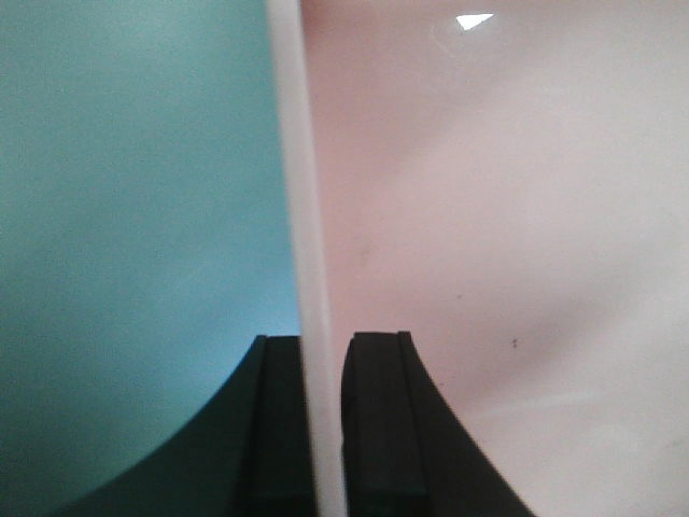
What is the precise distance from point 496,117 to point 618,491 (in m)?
0.153

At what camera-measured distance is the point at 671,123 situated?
192 mm

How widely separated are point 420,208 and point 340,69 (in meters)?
0.058

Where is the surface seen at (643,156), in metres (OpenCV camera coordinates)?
(0.113, -0.028, 0.194)

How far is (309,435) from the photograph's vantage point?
0.082 m

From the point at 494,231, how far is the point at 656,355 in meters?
0.080

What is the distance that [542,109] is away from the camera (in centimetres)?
19.1

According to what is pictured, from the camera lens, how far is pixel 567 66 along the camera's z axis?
187 millimetres

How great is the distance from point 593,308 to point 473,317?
0.149ft

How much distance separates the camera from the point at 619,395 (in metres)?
0.204

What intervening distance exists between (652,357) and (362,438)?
0.176 meters

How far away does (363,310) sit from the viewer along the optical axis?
0.205 meters

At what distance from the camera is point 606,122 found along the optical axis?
19.1cm

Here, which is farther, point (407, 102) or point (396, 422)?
point (407, 102)

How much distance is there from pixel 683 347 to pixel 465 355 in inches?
3.25

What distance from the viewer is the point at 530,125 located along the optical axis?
19.2cm

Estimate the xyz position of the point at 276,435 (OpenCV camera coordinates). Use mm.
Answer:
(-9, 31, 82)

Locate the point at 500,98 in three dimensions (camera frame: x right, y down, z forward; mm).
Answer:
(60, -49, 190)

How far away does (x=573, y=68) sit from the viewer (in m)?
0.187

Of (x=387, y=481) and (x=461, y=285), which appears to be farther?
(x=461, y=285)
